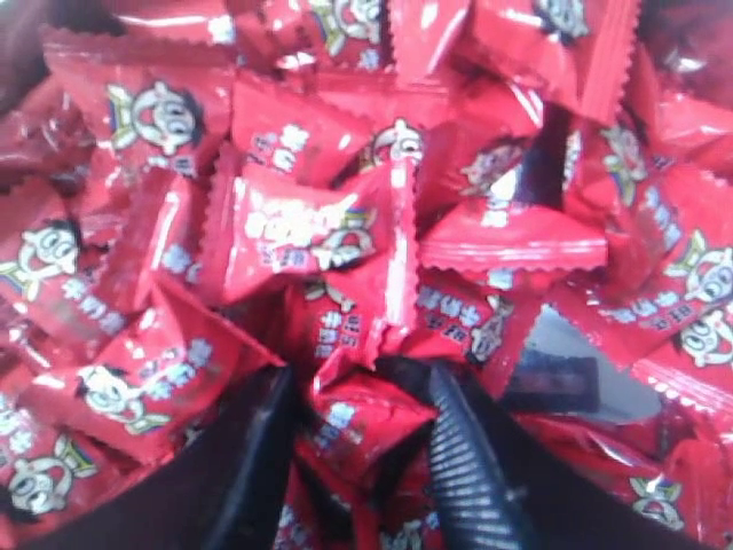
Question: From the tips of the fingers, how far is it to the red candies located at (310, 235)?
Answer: Approximately 1.6 inches.

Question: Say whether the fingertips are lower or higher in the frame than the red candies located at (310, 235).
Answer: Lower.

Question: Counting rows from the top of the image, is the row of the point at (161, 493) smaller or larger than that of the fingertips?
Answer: Larger.

